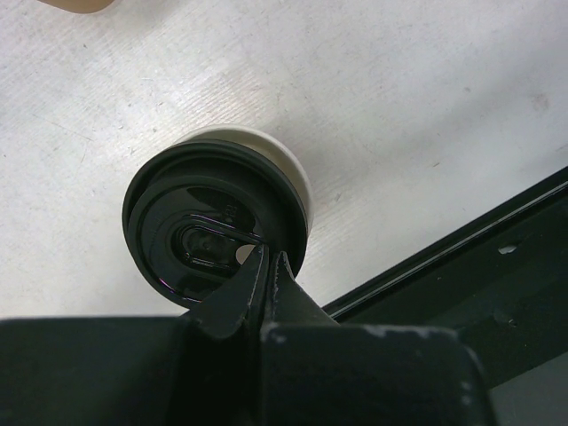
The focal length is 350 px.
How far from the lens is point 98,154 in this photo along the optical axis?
26.5cm

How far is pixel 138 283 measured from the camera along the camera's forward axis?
0.29 metres

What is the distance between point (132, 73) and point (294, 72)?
0.12 meters

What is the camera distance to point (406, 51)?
24.7cm

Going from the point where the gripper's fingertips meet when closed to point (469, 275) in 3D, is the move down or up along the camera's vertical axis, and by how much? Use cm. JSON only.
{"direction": "down", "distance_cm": 3.2}

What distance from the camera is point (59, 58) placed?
249 millimetres

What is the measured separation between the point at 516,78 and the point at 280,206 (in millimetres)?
220

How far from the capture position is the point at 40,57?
0.25 metres

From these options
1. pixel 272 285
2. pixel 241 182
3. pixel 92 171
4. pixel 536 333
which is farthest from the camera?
pixel 536 333

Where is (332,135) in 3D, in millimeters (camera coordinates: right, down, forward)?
(38, -61, 262)

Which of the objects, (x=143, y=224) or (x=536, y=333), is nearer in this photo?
(x=143, y=224)

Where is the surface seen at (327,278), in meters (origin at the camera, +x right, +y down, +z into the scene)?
(0.038, 0.051, 0.290)

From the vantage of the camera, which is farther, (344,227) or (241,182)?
(344,227)

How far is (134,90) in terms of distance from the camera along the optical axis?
254 mm

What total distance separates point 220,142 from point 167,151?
0.02 m

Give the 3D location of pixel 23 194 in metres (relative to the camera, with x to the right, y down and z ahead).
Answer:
(-0.204, -0.018, 0.273)

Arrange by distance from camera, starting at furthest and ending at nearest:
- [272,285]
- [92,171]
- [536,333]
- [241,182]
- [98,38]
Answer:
1. [536,333]
2. [92,171]
3. [98,38]
4. [241,182]
5. [272,285]

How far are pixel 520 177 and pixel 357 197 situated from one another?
0.13 m

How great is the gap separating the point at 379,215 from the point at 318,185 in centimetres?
5.4

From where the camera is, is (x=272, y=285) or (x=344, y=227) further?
(x=344, y=227)

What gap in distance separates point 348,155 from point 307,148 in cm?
3.2

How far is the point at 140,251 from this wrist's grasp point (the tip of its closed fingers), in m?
0.06

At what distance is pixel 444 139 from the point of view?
0.26m

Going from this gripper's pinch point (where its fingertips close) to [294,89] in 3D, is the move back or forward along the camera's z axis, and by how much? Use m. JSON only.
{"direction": "forward", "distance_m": 0.104}

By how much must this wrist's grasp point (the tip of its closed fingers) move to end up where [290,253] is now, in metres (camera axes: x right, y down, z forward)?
(0.009, 0.000, 0.012)

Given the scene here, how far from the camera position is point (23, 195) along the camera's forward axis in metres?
0.27

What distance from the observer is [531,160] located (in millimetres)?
266
